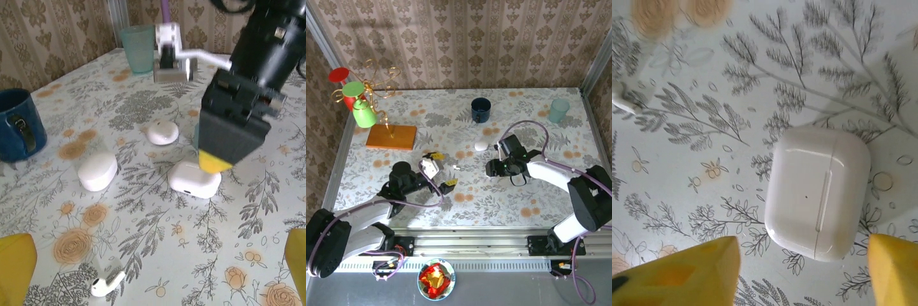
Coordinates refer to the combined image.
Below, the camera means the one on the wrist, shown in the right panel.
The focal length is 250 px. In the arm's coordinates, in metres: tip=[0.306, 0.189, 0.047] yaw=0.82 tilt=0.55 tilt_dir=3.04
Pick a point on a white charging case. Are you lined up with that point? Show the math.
White charging case: pixel (818, 192)
Spot straight below the gripper: (814, 236)
Gap right in the image ≈ 0.001 m
Gap up in the image ≈ 0.019 m
Image right, in the arm's axes = (cos(yaw), sin(yaw)) = (cos(0.82), sin(0.82)) = (0.682, 0.731)
Image up, in the arm's axes = (-sin(yaw), cos(yaw)) = (-0.731, 0.682)
Move = gap right × image right + gap up × image up = 0.001 × (0.682, 0.731) + 0.019 × (-0.731, 0.682) = (-0.013, 0.014) m
Target = tip + move = (0.306, 0.189) + (-0.013, 0.014) = (0.293, 0.203) m
Length of the move = √((-0.013)² + 0.014²) = 0.019 m
Lined up (within 0.02 m)? 0.019 < 0.02, so yes
